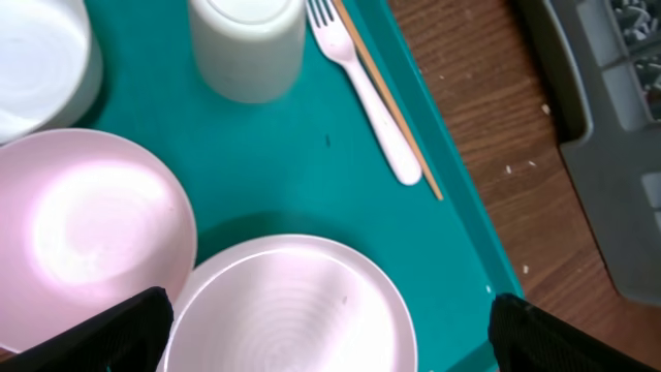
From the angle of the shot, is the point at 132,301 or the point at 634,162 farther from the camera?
the point at 634,162

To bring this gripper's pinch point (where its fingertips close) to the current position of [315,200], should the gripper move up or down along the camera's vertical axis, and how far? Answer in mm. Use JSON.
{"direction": "up", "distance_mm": 23}

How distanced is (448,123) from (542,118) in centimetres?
9.6

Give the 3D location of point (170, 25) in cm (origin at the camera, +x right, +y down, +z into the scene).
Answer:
(-11.3, -11.3, 23.3)

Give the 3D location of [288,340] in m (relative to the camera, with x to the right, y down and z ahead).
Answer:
(-0.032, 0.111, 0.243)

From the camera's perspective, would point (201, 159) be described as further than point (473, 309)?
No

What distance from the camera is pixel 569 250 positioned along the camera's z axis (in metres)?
0.305

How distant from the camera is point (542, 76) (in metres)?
0.303

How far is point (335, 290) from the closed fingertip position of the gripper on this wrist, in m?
0.158

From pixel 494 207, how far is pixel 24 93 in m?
0.352

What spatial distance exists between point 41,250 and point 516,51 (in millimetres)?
390

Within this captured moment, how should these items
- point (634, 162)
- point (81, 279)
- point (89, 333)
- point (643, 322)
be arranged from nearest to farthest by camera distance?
point (89, 333) < point (81, 279) < point (634, 162) < point (643, 322)

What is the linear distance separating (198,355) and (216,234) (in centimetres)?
8.4

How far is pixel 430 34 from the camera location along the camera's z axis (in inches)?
10.96

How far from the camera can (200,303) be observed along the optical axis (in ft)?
0.738

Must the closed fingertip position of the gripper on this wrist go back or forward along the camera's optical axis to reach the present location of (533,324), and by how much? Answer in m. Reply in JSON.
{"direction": "back", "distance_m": 0.019}

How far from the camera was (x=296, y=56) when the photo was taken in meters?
0.212

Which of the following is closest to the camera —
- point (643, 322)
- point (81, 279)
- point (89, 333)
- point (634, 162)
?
point (89, 333)

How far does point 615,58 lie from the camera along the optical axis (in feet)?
0.781

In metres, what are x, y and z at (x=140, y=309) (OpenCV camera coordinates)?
(-0.046, 0.030, 0.080)

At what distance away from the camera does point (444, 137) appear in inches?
10.35

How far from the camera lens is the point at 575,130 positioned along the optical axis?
0.953 feet

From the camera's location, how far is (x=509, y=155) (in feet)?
0.962

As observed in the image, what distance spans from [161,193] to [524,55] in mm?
319

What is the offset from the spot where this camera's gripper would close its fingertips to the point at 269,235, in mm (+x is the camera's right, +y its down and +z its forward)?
(-45, 1, 149)

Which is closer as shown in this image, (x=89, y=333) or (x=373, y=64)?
(x=89, y=333)

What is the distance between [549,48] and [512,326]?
10.98 inches
